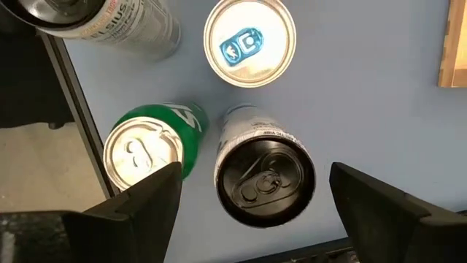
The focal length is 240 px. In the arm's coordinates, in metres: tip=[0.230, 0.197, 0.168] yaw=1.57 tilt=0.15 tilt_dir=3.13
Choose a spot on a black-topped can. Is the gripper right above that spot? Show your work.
Black-topped can: pixel (264, 179)
Spot straight below the gripper: (255, 161)
Offset right in the picture ~ 0.005 m
Offset up in the picture ~ -0.010 m
Picture right, in the arm's axes = (cos(yaw), sin(yaw)) = (cos(1.57), sin(1.57)) = (0.001, 1.000)
Picture up, in the arm's axes = (-sin(yaw), cos(yaw)) = (-1.000, 0.001)
Move = offset right * picture right + offset up * picture up = 0.005 * (0.001, 1.000) + (-0.010) * (-1.000, 0.001) = (0.010, 0.005) m
Target = tip + move = (0.230, 0.197) + (0.010, 0.005) = (0.240, 0.202) m
Length of the move = sqrt(0.010**2 + 0.005**2) = 0.011 m
Lined up (within 0.02 m)? 0.011 < 0.02, so yes
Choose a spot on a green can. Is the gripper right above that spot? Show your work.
Green can: pixel (147, 149)
Spot straight below the gripper: (255, 161)
Offset right in the picture ~ -0.066 m
Offset up in the picture ~ -0.001 m
Picture right, in the arm's axes = (cos(yaw), sin(yaw)) = (cos(1.57), sin(1.57)) = (0.001, 1.000)
Picture up, in the arm's axes = (-sin(yaw), cos(yaw)) = (-1.000, 0.001)
Move = offset right * picture right + offset up * picture up = -0.066 * (0.001, 1.000) + (-0.001) * (-1.000, 0.001) = (0.001, -0.066) m
Target = tip + move = (0.230, 0.197) + (0.001, -0.066) = (0.231, 0.131) m
Length of the move = sqrt(0.001**2 + (-0.066)**2) = 0.066 m
Lined up (within 0.02 m)? 0.066 >= 0.02, so no
